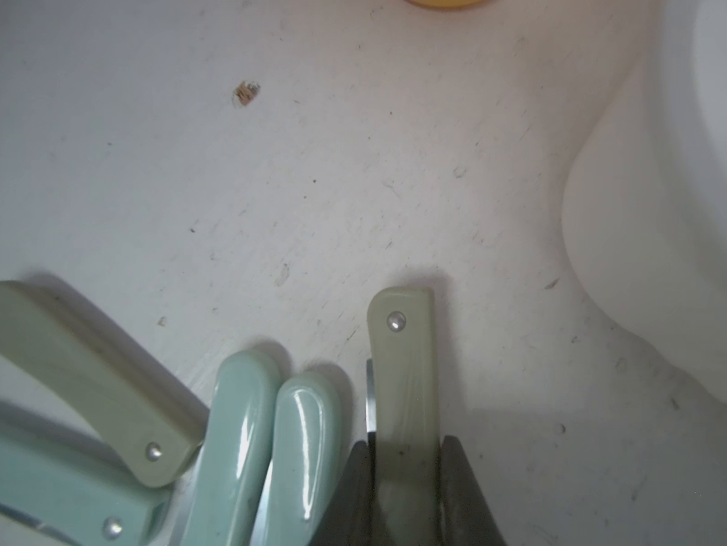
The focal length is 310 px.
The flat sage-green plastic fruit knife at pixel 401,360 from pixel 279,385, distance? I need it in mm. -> Roughly 46 mm
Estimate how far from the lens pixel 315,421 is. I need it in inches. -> Roughly 3.9 in
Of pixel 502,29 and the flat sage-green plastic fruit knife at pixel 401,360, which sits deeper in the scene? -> Pixel 502,29
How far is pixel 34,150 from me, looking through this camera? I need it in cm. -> Roughly 14.1 cm
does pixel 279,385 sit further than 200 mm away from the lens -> Nope
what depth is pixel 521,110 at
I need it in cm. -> Roughly 12.2 cm
